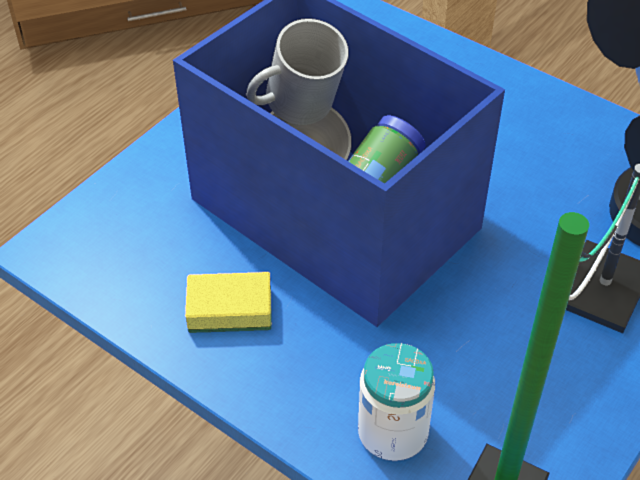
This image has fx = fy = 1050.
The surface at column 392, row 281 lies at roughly 1147 mm from the camera.
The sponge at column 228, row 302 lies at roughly 1166 mm from the camera.
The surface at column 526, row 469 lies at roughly 1047 mm from the camera.
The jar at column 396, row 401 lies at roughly 988 mm from the camera.
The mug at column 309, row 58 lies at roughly 1247 mm from the camera.
